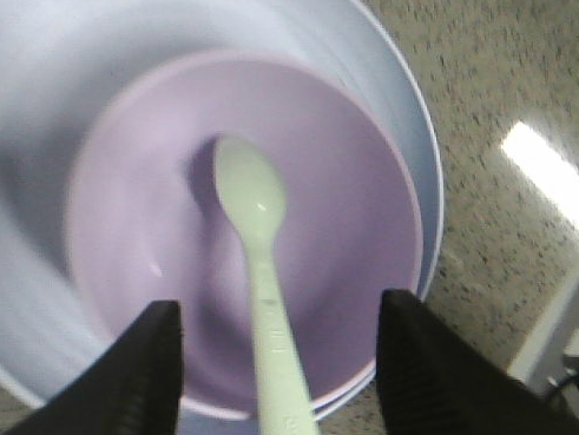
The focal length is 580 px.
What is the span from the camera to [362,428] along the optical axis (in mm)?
271

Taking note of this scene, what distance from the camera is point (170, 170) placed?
25.2cm

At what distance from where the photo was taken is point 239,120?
240 mm

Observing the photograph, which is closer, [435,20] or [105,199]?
[105,199]

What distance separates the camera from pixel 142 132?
208 mm

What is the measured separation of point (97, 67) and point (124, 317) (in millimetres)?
107

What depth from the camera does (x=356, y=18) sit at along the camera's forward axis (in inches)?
10.66

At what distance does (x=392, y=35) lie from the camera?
30.2 centimetres

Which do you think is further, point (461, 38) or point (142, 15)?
point (461, 38)

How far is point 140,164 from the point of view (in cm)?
22.9

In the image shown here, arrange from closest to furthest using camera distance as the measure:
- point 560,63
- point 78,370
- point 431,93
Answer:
point 78,370, point 431,93, point 560,63

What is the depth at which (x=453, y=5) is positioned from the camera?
1.036 feet

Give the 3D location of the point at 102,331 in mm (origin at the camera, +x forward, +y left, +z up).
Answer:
(211, 67, -41)

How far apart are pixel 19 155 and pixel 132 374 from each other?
175 mm

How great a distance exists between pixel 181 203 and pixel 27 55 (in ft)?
0.286

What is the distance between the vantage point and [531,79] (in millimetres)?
323

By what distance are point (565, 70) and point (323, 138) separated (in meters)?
0.179

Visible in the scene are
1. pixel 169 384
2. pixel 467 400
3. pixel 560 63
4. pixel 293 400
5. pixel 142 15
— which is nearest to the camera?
pixel 467 400

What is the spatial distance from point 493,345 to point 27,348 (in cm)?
21.2

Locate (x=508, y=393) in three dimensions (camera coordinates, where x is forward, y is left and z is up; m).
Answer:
(0.084, -0.030, -0.024)

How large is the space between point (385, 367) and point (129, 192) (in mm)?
150

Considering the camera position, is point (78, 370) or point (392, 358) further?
point (78, 370)

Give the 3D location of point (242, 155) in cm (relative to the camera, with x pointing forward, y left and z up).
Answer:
(23.8, 1.9, 2.6)
